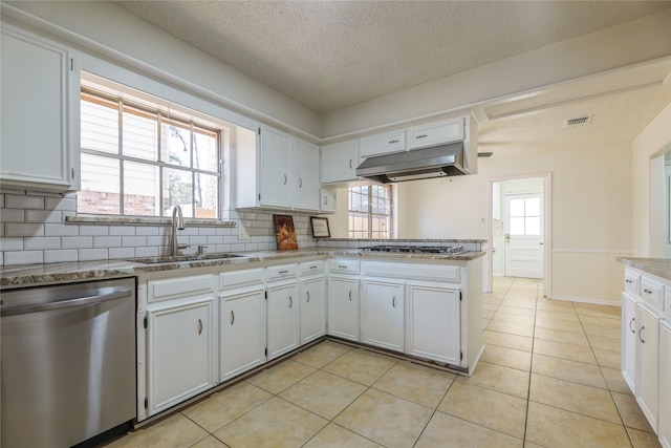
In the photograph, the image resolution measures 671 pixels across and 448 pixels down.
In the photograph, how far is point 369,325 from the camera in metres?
2.71

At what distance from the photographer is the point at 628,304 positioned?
1.95m

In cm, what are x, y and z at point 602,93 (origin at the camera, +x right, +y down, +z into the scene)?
(224, -109, 247)

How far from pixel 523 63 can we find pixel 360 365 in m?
2.85

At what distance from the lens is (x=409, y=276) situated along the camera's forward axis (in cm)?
248

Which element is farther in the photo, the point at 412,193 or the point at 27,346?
the point at 412,193

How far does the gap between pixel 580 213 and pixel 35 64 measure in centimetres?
643

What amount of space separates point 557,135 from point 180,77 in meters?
4.72

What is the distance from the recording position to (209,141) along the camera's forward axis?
281 cm

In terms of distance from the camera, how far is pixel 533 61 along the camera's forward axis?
240 centimetres

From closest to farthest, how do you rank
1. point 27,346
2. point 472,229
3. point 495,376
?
point 27,346
point 495,376
point 472,229

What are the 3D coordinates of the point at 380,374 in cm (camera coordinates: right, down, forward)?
(35, 117, 230)

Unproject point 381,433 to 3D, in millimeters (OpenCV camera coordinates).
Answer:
(252, 1157, 1624)

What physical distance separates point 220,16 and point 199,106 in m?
0.66

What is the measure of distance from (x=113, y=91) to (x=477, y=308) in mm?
3301

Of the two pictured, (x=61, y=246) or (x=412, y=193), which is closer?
(x=61, y=246)

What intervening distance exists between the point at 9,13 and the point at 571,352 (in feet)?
14.9

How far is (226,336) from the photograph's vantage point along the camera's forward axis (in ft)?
6.79

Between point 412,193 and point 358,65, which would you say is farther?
point 412,193

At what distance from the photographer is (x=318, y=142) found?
11.4 ft

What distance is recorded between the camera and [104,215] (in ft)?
6.72

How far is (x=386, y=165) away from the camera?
116 inches

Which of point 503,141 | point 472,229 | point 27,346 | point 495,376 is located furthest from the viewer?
point 472,229
